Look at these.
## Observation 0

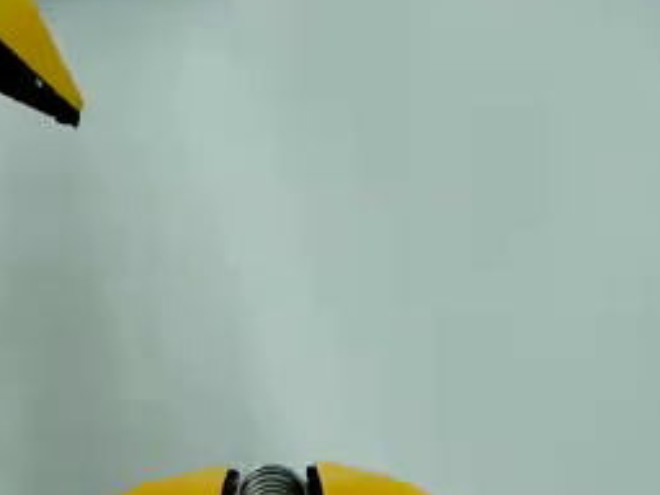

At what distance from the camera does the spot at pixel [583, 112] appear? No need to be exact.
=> 327 mm
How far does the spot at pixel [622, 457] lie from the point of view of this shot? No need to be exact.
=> 193 mm
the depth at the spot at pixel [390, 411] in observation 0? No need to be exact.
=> 202 mm
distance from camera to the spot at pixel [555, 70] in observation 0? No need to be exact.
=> 354 mm
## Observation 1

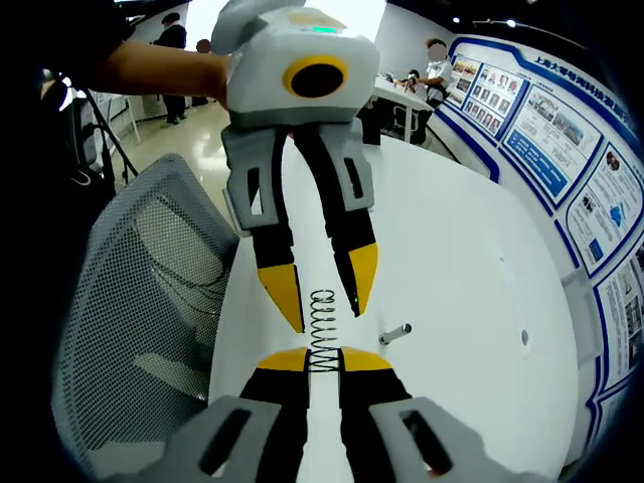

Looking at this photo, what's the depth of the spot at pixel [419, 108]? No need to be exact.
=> 1601 mm
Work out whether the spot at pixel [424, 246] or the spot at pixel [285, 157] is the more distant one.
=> the spot at pixel [285, 157]
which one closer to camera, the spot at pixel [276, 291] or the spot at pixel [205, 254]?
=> the spot at pixel [276, 291]
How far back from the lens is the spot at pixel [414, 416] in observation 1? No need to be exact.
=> 45 mm
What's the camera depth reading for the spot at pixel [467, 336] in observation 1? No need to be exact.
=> 276 mm
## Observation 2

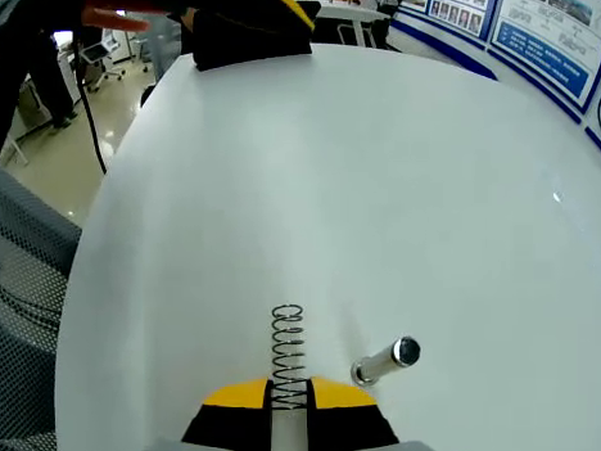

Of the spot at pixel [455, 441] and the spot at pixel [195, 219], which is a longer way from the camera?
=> the spot at pixel [195, 219]
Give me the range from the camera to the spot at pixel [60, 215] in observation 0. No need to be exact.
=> 245 mm
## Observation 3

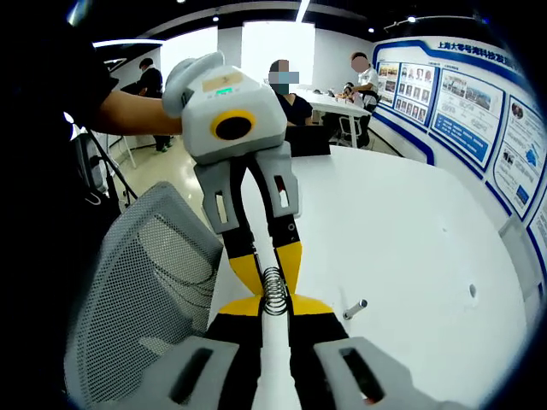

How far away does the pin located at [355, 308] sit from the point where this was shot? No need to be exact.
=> 203 mm
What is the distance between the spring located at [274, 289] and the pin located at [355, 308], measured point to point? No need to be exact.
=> 149 mm
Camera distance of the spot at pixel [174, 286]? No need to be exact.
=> 234 mm
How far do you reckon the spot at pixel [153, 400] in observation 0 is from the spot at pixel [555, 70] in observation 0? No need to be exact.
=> 335 mm
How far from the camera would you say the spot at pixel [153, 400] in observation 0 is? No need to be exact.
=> 195 mm
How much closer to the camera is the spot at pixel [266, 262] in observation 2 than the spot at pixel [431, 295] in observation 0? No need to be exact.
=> 59 mm
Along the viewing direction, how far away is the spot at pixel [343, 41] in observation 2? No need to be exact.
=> 1883 mm
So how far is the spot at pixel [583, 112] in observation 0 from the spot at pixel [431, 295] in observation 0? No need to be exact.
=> 190 mm
